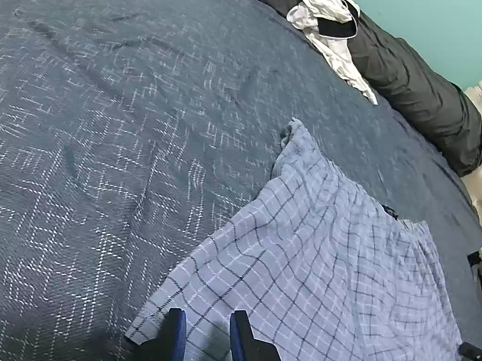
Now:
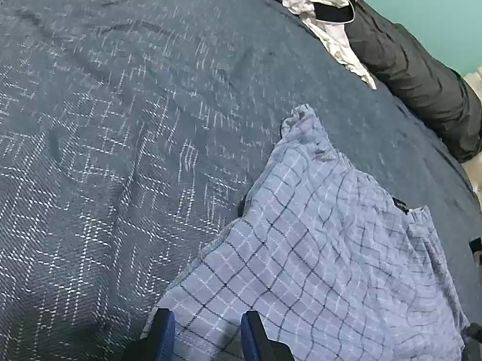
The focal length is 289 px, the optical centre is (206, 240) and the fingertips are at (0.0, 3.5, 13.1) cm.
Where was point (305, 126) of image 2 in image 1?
[297, 138]
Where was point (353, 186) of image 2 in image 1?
[346, 199]
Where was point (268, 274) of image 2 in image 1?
[261, 287]
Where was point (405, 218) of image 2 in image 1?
[396, 225]
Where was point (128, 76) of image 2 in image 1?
[140, 95]
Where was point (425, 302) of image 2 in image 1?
[416, 313]
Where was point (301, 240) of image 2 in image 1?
[294, 253]
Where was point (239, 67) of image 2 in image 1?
[245, 87]
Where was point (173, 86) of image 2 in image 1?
[182, 105]
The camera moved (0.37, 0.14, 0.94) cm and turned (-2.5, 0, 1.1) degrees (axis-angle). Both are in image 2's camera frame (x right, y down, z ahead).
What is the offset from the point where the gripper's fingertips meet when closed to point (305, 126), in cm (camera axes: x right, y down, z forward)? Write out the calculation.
Same point in image 1: (297, 138)
Lens distortion: too large to triangulate
Estimated depth ≈ 22.5 cm
Right of the camera ≈ 8.6 cm
Down from the camera ≈ -9.8 cm
From the fingertips = (right, down, depth) - fingertips = (8.6, -9.8, 22.5) - (0.0, 3.5, 13.1) = (8.6, -13.3, 9.4) cm
Between the fingers? no
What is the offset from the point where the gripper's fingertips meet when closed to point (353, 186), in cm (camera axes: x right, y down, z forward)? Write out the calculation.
Same point in image 1: (346, 199)
Lens distortion: too large to triangulate
Estimated depth ≈ 23.0 cm
Right of the camera ≈ 13.0 cm
Down from the camera ≈ -4.8 cm
From the fingertips = (right, down, depth) - fingertips = (13.0, -4.8, 23.0) - (0.0, 3.5, 13.1) = (13.0, -8.3, 9.9) cm
Between the fingers? no
